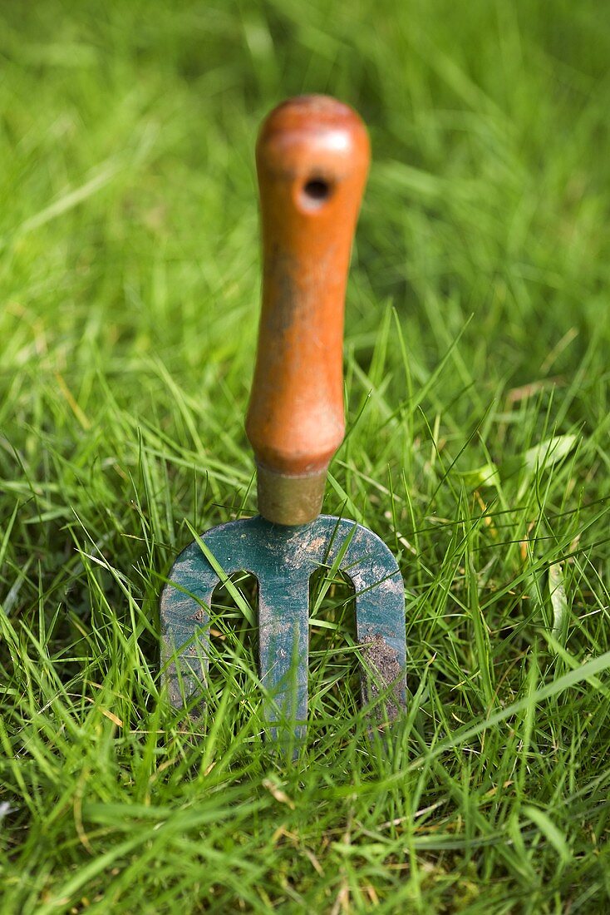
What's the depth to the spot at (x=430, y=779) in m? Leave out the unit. 0.505
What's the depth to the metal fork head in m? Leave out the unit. 0.525
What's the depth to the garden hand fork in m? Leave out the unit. 0.473
